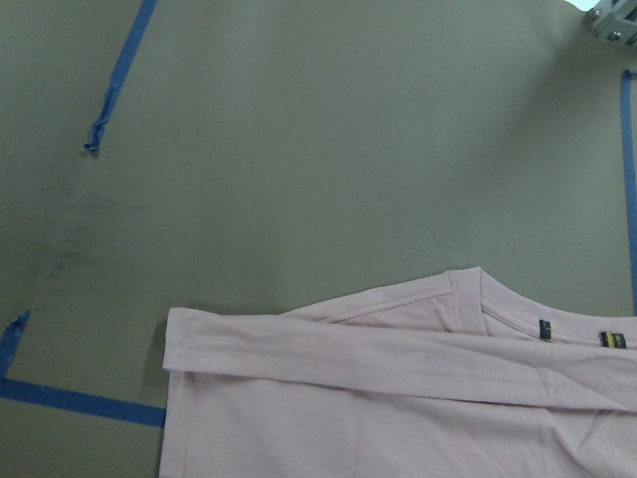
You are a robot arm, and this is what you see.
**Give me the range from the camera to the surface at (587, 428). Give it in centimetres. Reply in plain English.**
I'd estimate 29.9cm.

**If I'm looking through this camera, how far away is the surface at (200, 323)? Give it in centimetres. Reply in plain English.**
About 27.7cm.

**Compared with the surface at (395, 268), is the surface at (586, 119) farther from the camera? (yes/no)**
Yes.

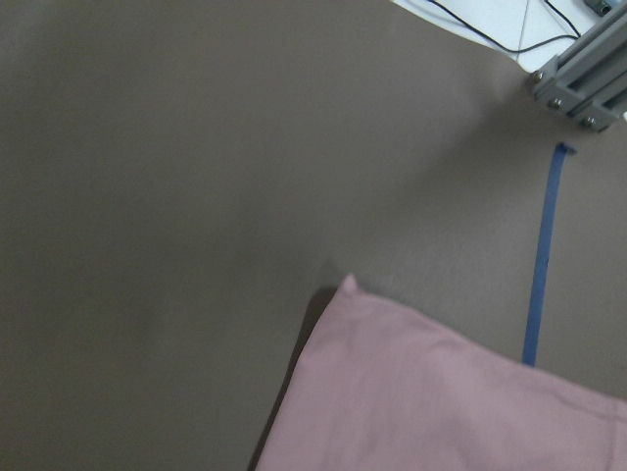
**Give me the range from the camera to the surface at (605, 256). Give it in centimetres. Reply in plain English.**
I'd estimate 33.8cm.

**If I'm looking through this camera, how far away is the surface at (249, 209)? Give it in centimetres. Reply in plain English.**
About 27.1cm.

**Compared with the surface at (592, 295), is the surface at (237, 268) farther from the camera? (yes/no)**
No.

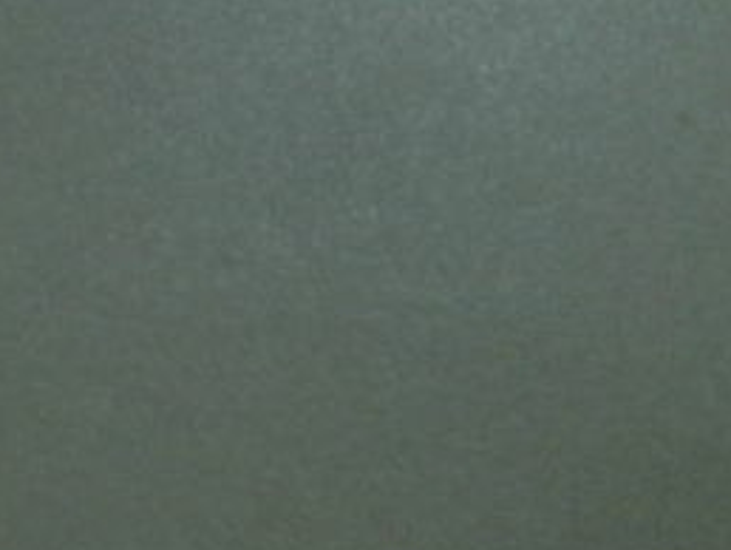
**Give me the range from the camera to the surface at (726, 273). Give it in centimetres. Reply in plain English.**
I'd estimate 17.1cm.

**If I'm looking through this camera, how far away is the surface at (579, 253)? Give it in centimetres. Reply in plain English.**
About 16.9cm.

